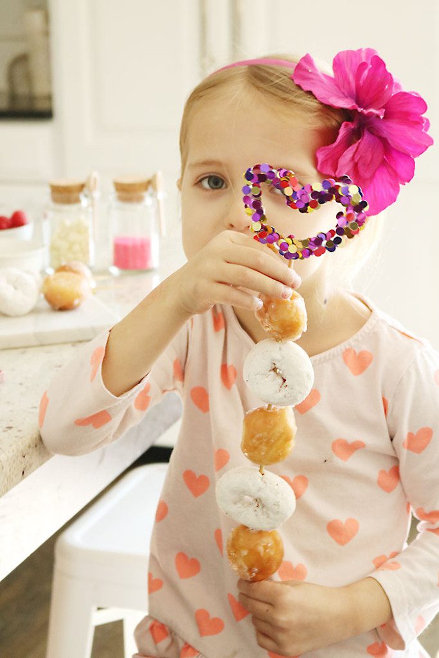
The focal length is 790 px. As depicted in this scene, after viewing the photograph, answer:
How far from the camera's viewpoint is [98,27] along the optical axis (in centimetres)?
270

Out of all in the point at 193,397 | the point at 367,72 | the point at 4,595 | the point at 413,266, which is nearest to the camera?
the point at 367,72

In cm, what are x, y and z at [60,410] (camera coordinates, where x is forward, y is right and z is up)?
(83, -17, -8)

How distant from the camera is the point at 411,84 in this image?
243cm

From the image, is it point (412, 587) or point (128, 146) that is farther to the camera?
point (128, 146)

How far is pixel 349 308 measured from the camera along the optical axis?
0.96 m

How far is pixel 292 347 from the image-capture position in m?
0.68

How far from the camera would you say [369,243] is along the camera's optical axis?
1.01 meters

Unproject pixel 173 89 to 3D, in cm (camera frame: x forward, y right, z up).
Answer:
(268, -16, 81)

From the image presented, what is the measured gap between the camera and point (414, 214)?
2.55 m

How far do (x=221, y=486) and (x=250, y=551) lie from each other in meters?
0.07

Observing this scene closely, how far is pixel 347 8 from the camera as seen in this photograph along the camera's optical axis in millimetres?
2420

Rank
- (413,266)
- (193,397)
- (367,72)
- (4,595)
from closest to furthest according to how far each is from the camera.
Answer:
(367,72)
(193,397)
(4,595)
(413,266)

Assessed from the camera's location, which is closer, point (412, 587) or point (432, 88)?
point (412, 587)

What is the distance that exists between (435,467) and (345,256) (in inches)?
11.2

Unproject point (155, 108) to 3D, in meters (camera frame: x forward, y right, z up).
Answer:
(2.71, -0.22, 0.75)

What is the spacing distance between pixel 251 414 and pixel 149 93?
2199 millimetres

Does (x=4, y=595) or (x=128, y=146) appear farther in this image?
(x=128, y=146)

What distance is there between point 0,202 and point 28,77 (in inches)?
33.8

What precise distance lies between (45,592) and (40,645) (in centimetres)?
23

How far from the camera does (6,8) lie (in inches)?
113

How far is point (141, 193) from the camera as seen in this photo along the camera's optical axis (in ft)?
5.04

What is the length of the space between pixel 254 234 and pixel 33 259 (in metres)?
0.74
